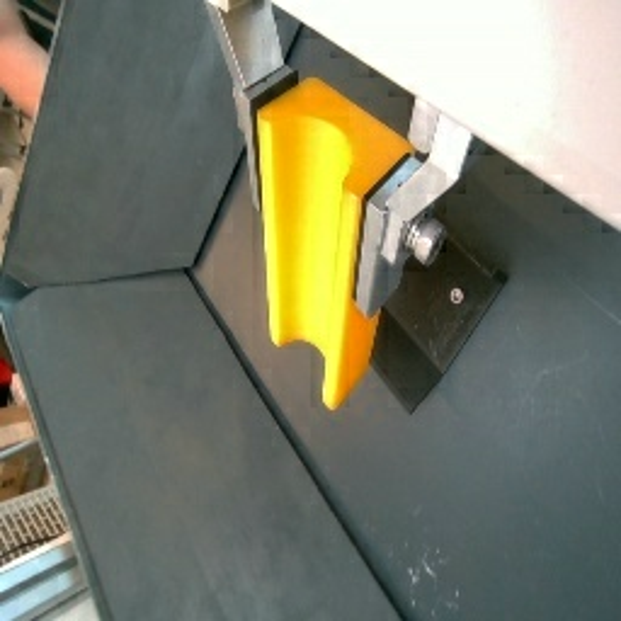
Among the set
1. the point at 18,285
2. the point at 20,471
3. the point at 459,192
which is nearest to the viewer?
the point at 459,192

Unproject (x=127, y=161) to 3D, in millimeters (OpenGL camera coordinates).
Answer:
(-206, 131, -439)

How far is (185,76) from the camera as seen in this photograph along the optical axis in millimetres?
407

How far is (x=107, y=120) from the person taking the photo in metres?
0.423

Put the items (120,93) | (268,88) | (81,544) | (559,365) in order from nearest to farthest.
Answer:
(268,88) → (559,365) → (81,544) → (120,93)

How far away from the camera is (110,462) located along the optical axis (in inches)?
15.43

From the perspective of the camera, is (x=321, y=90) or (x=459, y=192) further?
(x=459, y=192)

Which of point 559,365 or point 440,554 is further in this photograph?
point 440,554

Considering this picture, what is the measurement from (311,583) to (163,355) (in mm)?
248

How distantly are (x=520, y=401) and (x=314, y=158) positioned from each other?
0.794 feet

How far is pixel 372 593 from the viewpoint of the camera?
33.8cm

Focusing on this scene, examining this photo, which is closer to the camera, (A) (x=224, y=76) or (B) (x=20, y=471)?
(A) (x=224, y=76)

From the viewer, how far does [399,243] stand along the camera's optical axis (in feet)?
0.353

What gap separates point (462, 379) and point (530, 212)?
0.111m

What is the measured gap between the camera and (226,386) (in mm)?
425

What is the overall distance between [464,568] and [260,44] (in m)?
0.328

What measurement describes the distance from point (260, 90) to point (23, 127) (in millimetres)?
3118

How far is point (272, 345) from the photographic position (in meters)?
0.421

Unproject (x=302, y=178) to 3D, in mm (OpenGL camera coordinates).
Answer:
(-1, 37, -141)

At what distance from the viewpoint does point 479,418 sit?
12.03 inches

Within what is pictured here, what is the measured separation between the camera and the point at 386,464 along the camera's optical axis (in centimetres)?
34.8

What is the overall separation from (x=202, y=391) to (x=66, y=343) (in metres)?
0.181

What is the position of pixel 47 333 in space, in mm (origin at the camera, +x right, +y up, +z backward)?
(-315, -21, -461)
